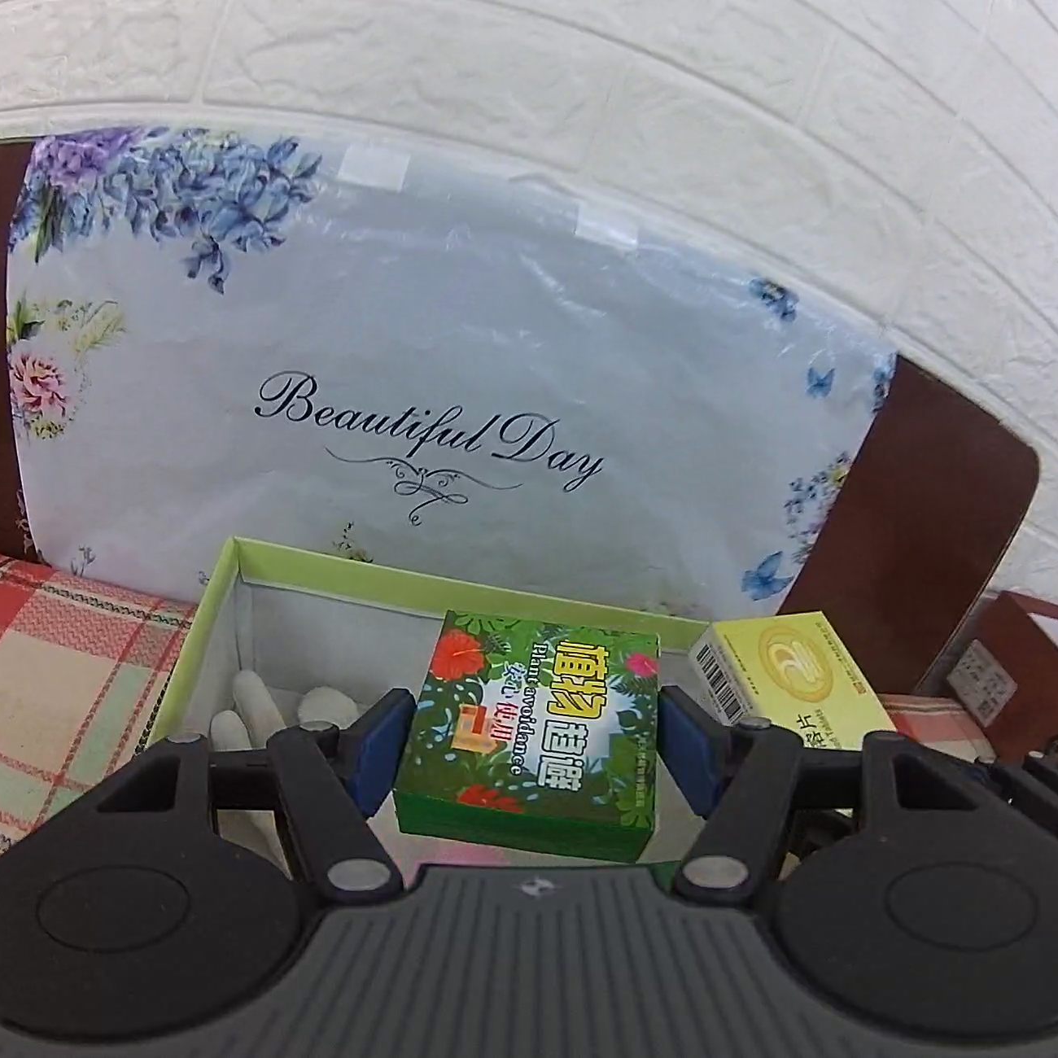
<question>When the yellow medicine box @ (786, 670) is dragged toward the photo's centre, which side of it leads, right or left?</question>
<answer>Left</answer>
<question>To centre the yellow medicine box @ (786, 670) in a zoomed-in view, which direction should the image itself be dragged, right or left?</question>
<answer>Left</answer>
